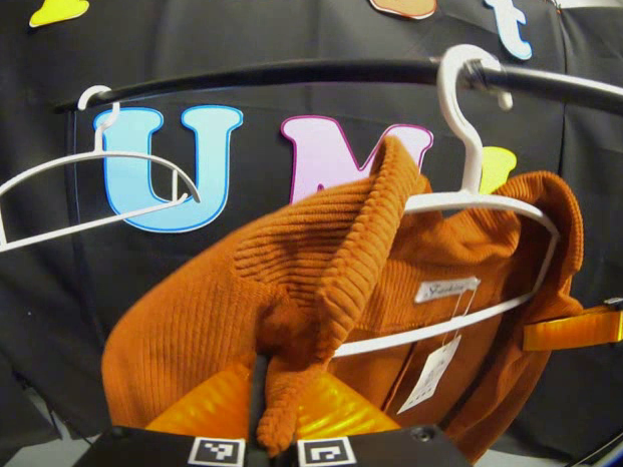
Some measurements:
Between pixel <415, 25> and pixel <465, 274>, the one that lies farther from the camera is pixel <415, 25>.
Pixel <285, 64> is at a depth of 17.8 cm.
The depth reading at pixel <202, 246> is 68.9 cm.
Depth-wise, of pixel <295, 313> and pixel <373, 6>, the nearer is pixel <295, 313>.
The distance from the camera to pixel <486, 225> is 19.0 cm.
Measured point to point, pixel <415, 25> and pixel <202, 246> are 80.1 cm apart.
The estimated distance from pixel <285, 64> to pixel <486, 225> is 17.7 cm.
